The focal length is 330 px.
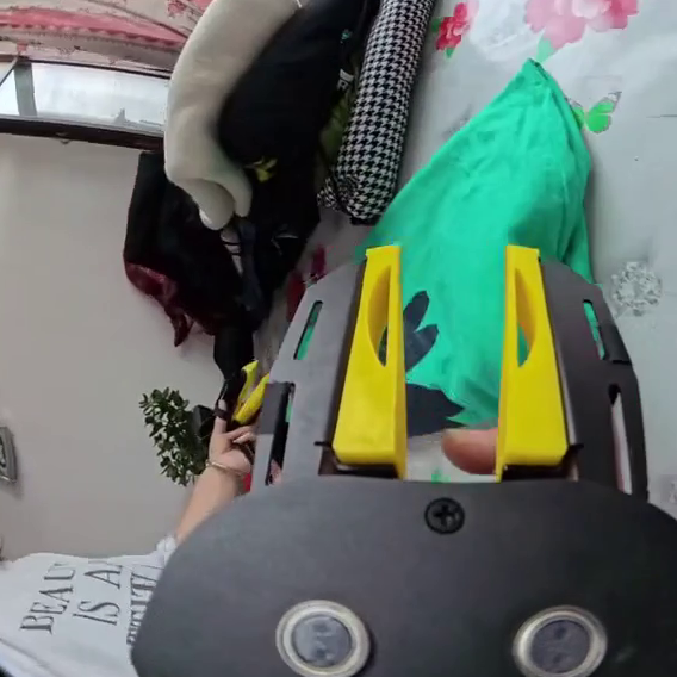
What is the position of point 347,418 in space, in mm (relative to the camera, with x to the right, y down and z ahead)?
(1, 18, 75)

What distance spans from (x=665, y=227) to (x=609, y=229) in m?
0.04

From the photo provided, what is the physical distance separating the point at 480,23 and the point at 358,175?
0.786 ft

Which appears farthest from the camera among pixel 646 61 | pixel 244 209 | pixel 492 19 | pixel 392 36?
pixel 244 209

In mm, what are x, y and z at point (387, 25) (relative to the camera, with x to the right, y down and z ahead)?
(36, -392, 302)

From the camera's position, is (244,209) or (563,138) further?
(244,209)

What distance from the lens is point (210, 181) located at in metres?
0.45

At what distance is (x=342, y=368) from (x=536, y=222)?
0.18 metres

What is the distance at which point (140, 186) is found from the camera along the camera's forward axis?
611 millimetres

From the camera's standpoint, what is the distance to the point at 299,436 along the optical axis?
0.07 metres

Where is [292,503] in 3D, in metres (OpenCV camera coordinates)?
(-0.009, 0.029, 0.058)

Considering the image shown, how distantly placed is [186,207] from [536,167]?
2.150 ft

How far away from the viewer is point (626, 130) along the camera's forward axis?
13.2 cm

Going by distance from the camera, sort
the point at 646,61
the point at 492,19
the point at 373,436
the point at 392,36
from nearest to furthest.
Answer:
the point at 373,436, the point at 646,61, the point at 492,19, the point at 392,36

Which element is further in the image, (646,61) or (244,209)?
(244,209)

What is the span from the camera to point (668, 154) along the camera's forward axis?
11.1 centimetres

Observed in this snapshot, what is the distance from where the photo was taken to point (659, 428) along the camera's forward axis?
0.14 meters

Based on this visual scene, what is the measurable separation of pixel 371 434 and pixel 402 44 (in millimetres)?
452

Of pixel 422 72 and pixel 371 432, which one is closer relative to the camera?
pixel 371 432

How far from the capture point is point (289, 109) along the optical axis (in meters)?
0.34

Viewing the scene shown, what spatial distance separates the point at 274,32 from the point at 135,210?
455 mm

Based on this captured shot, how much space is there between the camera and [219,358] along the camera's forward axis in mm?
1504

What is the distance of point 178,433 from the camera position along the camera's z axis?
4.740 feet
